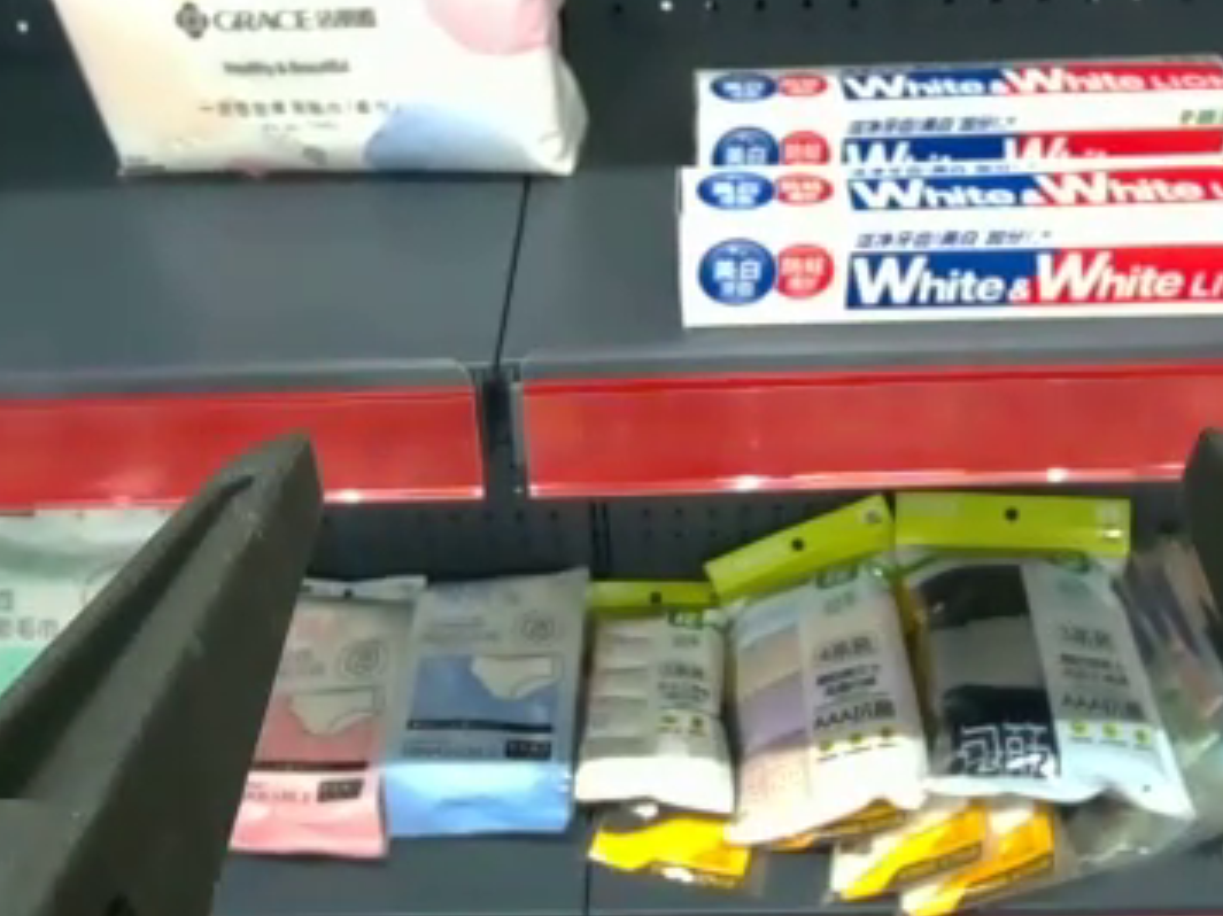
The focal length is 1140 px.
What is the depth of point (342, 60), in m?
0.43
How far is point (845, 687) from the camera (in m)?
0.70
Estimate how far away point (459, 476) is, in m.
0.37
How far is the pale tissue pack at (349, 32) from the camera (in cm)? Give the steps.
Actual size ≈ 19.2 cm
Edge pixels: (67, 32), (559, 32)
Apparent size = 559 − 67 = 492 px
Depth = focal length × actual size ÷ apparent size = 1140 × 19.2 ÷ 492 = 44.5 cm
